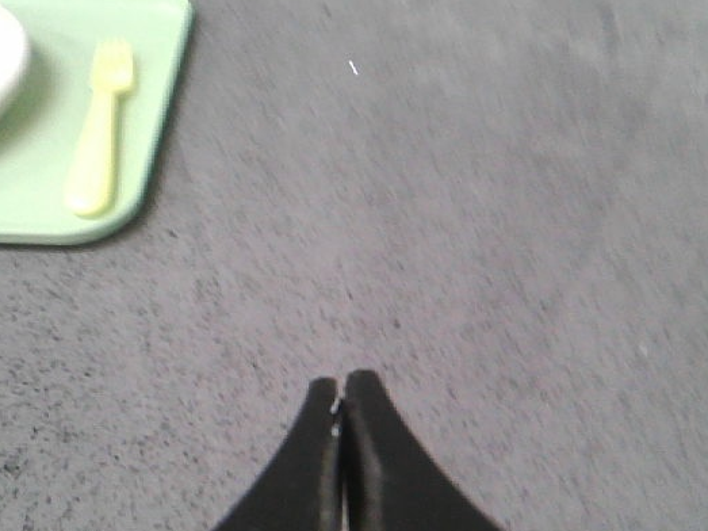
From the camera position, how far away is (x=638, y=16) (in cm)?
54.1

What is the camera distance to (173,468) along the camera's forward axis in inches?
10.10

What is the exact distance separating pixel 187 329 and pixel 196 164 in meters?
0.120

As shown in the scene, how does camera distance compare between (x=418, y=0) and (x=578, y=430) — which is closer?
(x=578, y=430)

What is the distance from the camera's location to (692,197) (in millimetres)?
389

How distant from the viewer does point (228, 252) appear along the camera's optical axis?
335 millimetres

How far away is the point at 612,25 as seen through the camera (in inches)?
20.85

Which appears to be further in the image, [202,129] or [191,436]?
[202,129]

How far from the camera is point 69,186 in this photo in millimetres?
355

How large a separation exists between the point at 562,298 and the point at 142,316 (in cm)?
20.0

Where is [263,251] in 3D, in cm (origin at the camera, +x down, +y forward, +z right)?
(-0.7, 33.8, -4.6)

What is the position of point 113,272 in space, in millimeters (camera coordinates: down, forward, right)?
(4, 321, -117)

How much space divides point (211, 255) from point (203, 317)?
0.132 ft

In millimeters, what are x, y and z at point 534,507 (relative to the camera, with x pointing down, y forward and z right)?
(90, 256, 67)

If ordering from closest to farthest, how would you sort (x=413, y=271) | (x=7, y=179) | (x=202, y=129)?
(x=413, y=271)
(x=7, y=179)
(x=202, y=129)

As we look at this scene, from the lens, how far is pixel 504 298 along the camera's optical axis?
0.326 metres

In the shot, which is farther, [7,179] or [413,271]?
[7,179]

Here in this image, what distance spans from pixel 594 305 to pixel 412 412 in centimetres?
11.2

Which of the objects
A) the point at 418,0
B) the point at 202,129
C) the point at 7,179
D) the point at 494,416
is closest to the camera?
the point at 494,416

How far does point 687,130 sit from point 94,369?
1.249ft

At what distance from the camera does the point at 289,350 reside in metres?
0.297

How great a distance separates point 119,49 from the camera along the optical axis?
17.96 inches

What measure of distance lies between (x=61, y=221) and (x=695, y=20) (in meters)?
0.502
